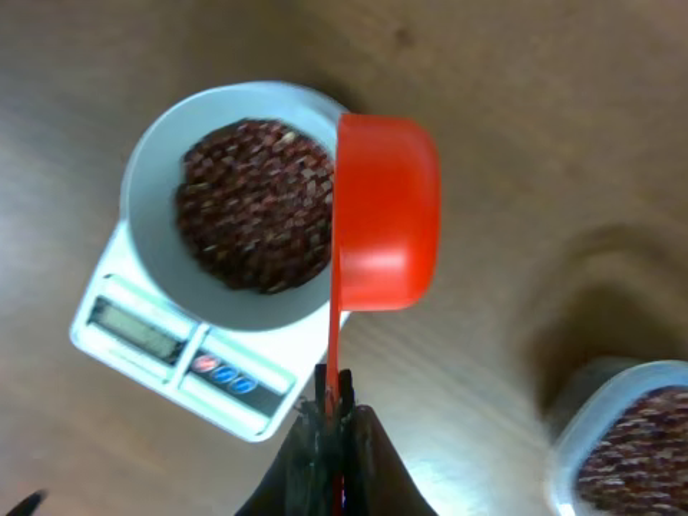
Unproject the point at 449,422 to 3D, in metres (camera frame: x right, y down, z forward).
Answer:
(0.075, 0.117, 0.332)

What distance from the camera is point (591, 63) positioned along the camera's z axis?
0.287 metres

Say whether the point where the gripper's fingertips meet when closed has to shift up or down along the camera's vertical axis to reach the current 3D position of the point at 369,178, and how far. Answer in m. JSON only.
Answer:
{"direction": "up", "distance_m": 0.054}

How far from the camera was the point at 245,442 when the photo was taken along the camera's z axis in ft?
1.119

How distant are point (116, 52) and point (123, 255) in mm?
131

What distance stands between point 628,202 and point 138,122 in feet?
1.065

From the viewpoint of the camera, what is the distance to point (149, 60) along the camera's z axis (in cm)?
29.6

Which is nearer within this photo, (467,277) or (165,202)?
(165,202)

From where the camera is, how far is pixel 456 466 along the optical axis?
33.8cm

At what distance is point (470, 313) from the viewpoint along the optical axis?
31.7cm

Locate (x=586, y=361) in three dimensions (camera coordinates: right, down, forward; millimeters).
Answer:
(169, 72, 320)

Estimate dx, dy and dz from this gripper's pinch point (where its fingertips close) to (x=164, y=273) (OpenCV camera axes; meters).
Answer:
(-0.093, -0.027, 0.146)

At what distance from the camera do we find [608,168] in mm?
298

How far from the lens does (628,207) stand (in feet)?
0.988

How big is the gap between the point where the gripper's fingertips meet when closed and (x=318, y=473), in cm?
3.0

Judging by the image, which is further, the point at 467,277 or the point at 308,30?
the point at 467,277

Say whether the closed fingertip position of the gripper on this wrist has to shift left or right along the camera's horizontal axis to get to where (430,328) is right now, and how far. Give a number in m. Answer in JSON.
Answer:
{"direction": "right", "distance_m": 0.059}

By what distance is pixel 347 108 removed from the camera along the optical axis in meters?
0.297

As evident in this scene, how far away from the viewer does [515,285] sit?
1.026 feet

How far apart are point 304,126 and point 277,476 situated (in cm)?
20.9

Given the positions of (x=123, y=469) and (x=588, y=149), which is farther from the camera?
(x=123, y=469)

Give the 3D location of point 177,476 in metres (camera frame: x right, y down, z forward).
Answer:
(-0.126, 0.164, 0.348)

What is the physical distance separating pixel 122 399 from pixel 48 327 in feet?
0.241

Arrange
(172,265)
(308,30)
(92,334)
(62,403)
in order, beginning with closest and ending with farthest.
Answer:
(172,265), (308,30), (92,334), (62,403)

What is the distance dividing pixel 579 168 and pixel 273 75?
206 millimetres

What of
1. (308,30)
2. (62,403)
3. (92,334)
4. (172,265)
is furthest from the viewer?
(62,403)

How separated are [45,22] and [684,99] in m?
0.408
